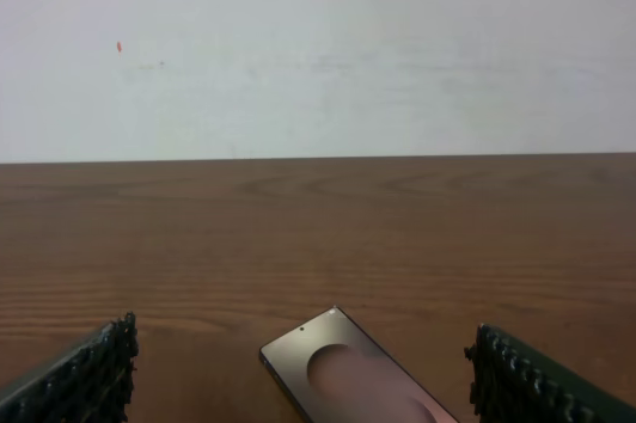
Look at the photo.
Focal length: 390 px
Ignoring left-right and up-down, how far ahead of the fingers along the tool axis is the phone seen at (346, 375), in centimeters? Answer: 12.3 centimeters
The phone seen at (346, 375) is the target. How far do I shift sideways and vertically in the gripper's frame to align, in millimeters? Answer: 24 millimeters right, then 155 millimeters down
